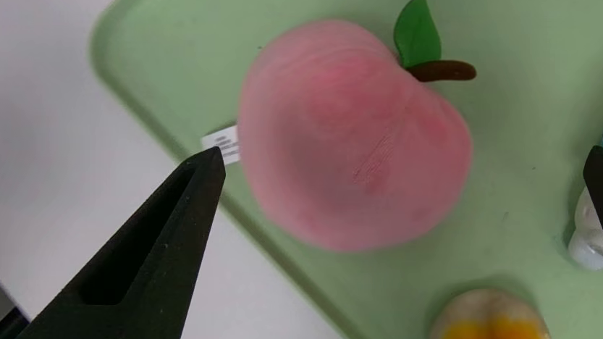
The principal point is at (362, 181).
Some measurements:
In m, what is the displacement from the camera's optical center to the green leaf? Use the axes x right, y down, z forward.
[0.029, -0.072, 0.242]
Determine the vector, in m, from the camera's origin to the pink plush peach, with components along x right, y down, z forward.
[-0.003, -0.018, 0.201]
